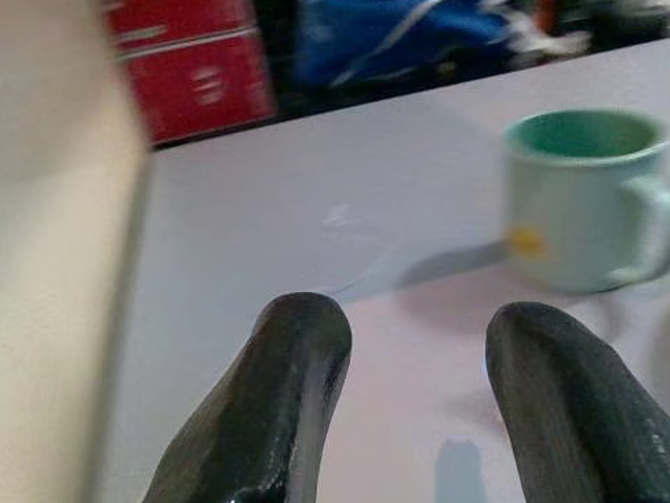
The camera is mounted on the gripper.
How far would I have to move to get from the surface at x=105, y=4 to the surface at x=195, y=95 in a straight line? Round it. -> 12 centimetres
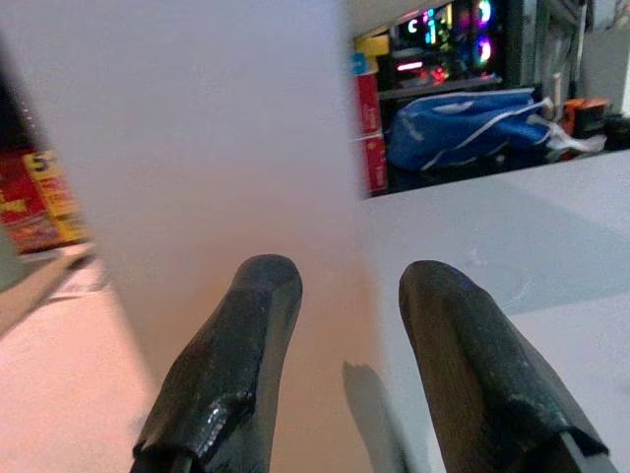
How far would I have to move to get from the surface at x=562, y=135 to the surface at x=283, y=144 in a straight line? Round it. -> 80 centimetres
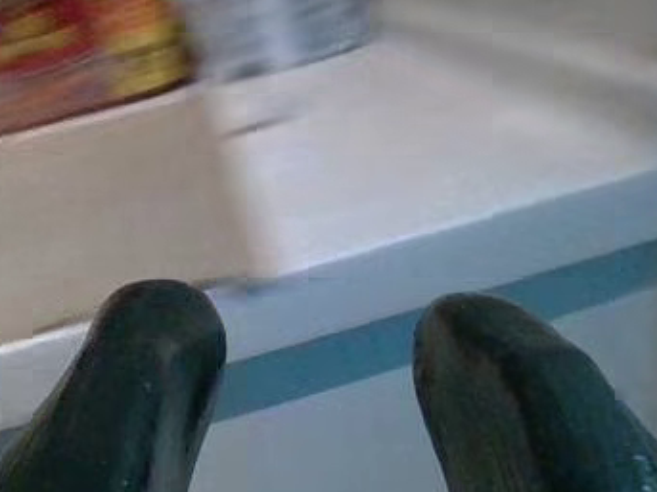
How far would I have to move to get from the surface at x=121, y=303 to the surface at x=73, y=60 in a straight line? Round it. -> 56 centimetres
